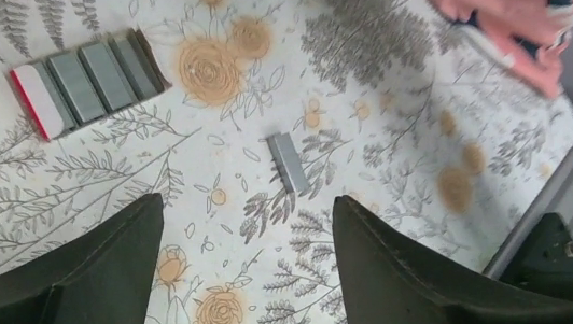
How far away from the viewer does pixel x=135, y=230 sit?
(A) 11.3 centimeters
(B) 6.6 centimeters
A
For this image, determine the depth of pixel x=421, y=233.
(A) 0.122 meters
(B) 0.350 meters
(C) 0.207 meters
B
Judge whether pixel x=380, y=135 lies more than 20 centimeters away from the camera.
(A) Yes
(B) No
A
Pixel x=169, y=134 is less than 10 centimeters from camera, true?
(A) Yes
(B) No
B
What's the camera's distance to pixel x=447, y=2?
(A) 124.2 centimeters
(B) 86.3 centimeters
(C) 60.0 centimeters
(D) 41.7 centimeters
D
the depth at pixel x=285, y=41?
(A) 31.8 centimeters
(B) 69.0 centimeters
A
